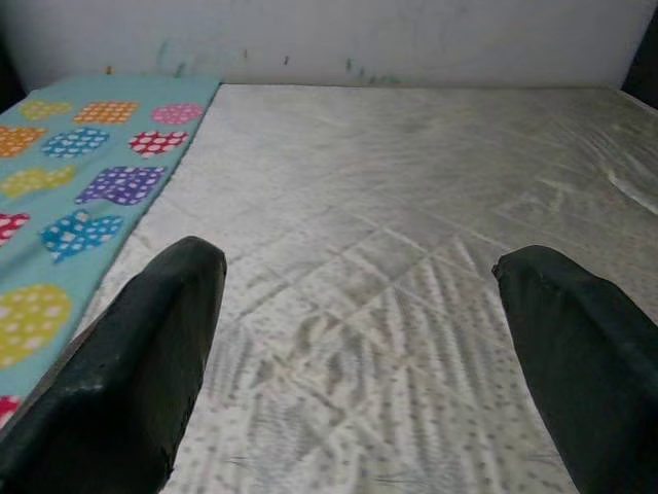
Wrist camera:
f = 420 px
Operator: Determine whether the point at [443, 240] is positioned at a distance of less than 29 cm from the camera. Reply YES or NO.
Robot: NO.
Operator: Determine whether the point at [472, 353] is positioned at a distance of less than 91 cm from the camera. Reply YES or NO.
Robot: YES.
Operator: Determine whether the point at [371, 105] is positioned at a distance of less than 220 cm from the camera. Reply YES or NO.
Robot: YES.
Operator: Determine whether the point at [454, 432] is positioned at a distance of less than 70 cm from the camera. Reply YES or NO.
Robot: YES.
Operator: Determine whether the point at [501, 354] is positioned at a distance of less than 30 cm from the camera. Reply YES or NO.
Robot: NO.
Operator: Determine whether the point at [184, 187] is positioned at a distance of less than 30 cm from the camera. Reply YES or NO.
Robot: NO.
